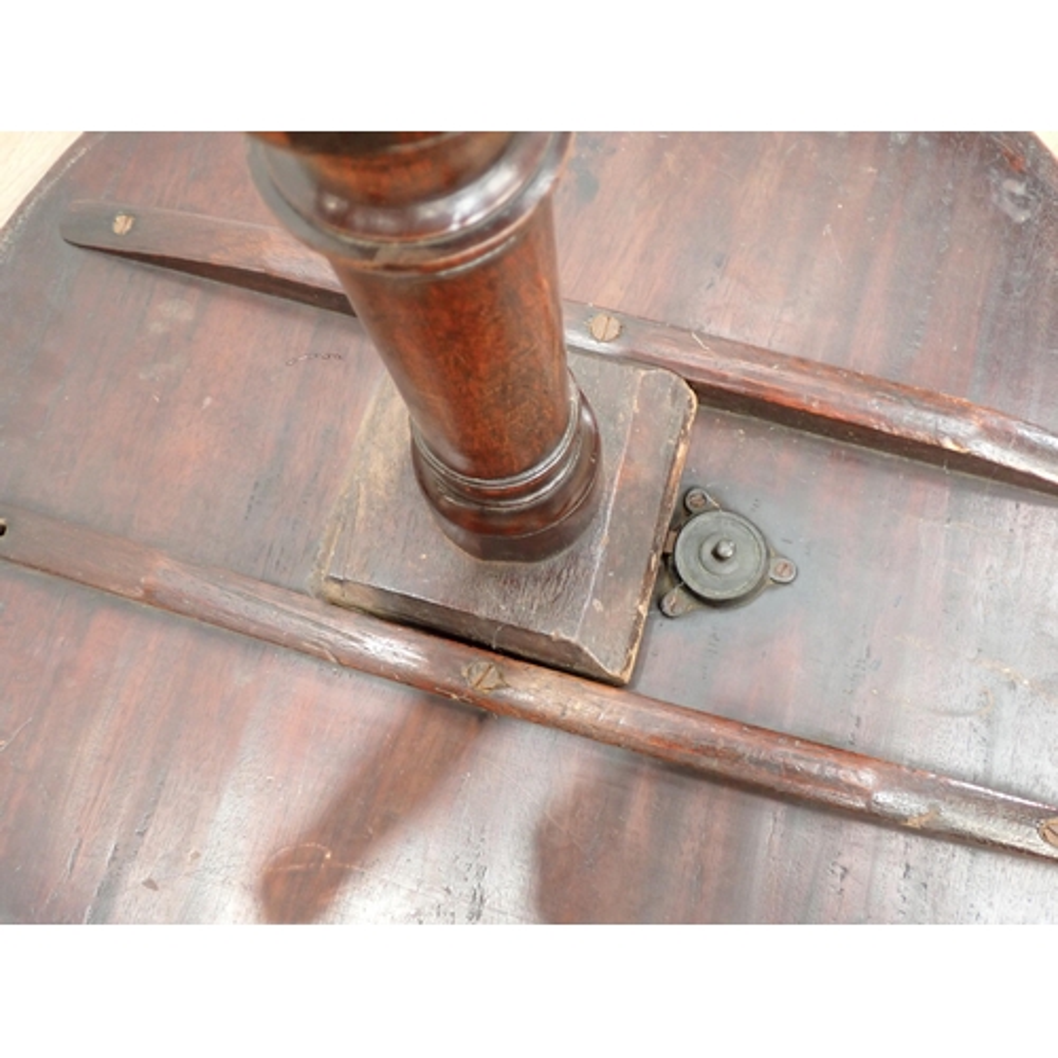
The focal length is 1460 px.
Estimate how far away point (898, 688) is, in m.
0.711
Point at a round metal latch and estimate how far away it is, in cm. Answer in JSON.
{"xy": [716, 559], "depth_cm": 72.1}
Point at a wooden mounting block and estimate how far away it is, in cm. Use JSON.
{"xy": [523, 595], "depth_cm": 68.3}
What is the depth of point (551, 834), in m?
0.695
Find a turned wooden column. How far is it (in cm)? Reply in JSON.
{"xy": [455, 316], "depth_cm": 50.4}
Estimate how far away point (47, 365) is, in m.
0.783
